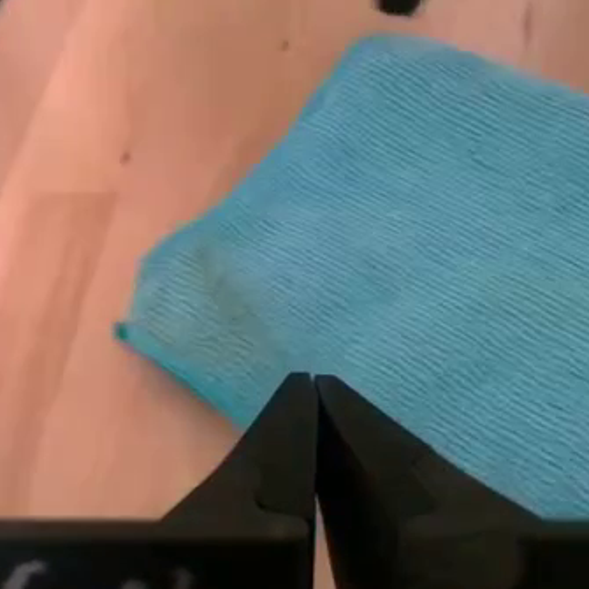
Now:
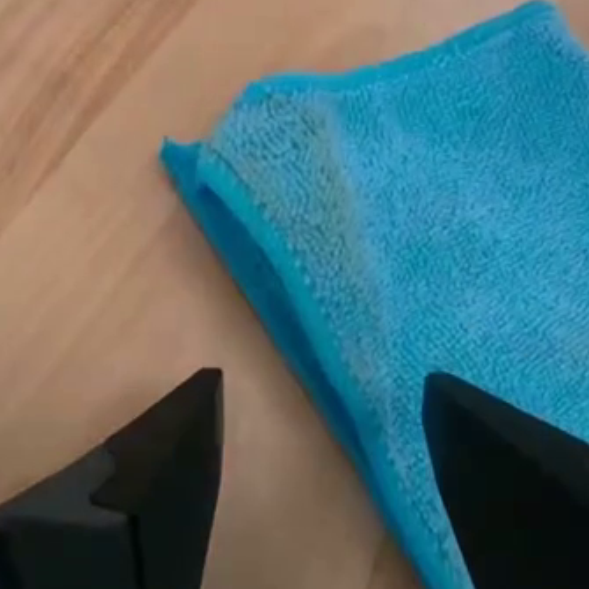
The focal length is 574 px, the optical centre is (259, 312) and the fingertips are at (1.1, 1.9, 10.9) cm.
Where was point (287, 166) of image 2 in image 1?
[181, 306]
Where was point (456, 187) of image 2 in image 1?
[349, 230]
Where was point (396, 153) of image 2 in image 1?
[287, 232]
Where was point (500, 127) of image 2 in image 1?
[368, 155]
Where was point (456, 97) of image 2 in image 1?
[318, 159]
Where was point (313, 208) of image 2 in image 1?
[207, 326]
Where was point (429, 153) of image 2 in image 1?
[316, 214]
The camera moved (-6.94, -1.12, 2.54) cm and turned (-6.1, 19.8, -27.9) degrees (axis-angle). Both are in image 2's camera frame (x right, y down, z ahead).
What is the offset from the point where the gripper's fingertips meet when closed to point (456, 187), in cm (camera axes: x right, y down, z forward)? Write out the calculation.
Same point in image 1: (349, 230)
Lens distortion: small
Corrected for the turn = (349, 230) rotated by (6.1, -19.8, 27.9) degrees = (200, 174)
Shift in x = 200 − 456 = -256 px
Pixels from centre = 200 − 259 = -59 px
Depth = (focal length × move right − pixels from centre × move ahead) / shift = (574 × (-6.94) − (-59) × 2.54) / (-256) = (-3983.56 − (-149.86)) / (-256) = -3833.7 / (-256) = 15.0 cm
Right of the camera = (x − centre x) × depth / focal length = (456 − 259) × 15.0 / 574 = 5.1 cm
Down from the camera = (y − centre y) × depth / focal length = (187 − 312) × 15.0 / 574 = -3.3 cm
From the fingertips = (right, down, depth) − fingertips = (5.1, -3.3, 15.0) − (1.1, 1.9, 10.9) = (4.0, -5.2, 4.1) cm
Is that point where the fingertips would close? no
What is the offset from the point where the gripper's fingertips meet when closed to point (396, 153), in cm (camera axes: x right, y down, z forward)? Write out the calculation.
Same point in image 1: (287, 232)
Lens distortion: small
Corrected for the turn = (287, 232) rotated by (6.1, -19.8, 27.9) degrees = (143, 141)
Shift in x = 143 − 396 = -253 px
Pixels from centre = 143 − 259 = -116 px
Depth = (focal length × move right − pixels from centre × move ahead) / shift = (574 × (-6.94) − (-116) × 2.54) / (-253) = (-3983.56 − (-294.64)) / (-253) = -3688.92 / (-253) = 14.6 cm
Right of the camera = (x − centre x) × depth / focal length = (396 − 259) × 14.6 / 574 = 3.5 cm
Down from the camera = (y − centre y) × depth / focal length = (153 − 312) × 14.6 / 574 = -4.0 cm
From the fingertips = (right, down, depth) − fingertips = (3.5, -4.0, 14.6) − (1.1, 1.9, 10.9) = (2.4, -5.9, 3.7) cm
Is that point where the fingertips would close? no
